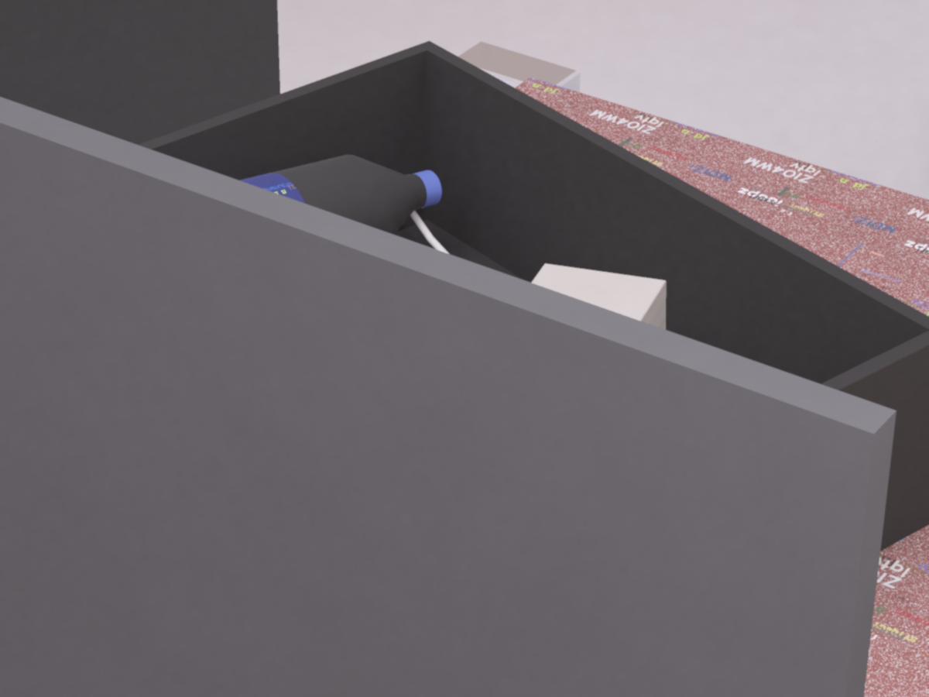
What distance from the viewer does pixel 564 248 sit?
224.2 cm

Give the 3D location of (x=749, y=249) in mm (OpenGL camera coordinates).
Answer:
(217, 75, -2055)

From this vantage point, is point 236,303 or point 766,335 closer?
point 236,303

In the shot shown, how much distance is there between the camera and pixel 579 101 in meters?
2.589

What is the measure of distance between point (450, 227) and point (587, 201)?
0.668 feet

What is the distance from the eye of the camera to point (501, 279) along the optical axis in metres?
1.163

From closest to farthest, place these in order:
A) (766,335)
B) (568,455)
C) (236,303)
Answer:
(568,455) < (236,303) < (766,335)

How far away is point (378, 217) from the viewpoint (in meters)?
2.210

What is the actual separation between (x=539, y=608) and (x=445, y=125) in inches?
44.85

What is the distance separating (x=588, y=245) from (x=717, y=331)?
15.3 centimetres

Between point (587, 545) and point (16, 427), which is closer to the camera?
point (587, 545)

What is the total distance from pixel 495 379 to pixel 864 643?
0.194 m

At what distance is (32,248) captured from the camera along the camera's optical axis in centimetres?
130.9

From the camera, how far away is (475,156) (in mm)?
2296

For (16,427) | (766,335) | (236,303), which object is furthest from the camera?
(766,335)

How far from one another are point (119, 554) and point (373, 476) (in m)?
0.198

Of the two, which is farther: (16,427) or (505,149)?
(505,149)

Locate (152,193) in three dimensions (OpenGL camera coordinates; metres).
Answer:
(-0.144, 0.072, -1.242)

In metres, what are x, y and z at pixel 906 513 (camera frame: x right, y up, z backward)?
(0.327, -0.122, -1.989)

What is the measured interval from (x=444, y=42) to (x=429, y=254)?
3.571 meters

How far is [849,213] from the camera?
2.412 m

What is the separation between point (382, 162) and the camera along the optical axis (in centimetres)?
232.2

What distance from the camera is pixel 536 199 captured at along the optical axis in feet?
7.380
